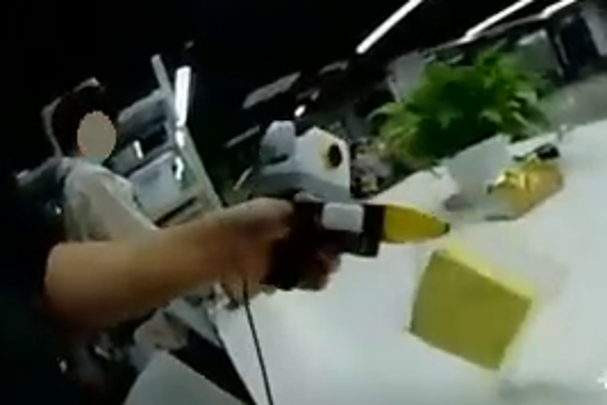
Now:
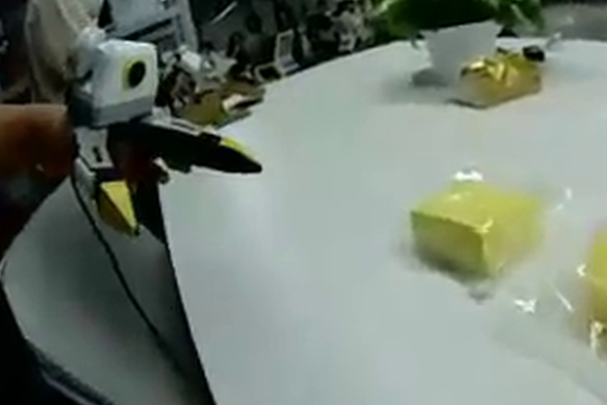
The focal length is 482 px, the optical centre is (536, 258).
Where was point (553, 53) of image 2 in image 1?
[565, 146]
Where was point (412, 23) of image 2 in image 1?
[428, 154]
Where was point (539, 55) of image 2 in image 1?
[553, 152]
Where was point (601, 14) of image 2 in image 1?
[598, 88]
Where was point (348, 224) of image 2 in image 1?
[425, 353]
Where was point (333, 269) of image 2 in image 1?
[421, 396]
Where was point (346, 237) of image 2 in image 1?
[426, 365]
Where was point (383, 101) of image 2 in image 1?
hidden
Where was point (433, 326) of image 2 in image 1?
out of view
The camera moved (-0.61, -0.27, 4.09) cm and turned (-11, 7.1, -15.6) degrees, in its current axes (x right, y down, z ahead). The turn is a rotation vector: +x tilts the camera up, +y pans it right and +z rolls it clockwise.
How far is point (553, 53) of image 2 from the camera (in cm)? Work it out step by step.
Same point in image 1: (565, 146)
Lens distortion: too large to triangulate
Estimated depth ≈ 117.7 cm
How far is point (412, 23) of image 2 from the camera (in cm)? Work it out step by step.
Same point in image 1: (428, 154)
Lens distortion: too large to triangulate
Estimated depth ≈ 87.4 cm
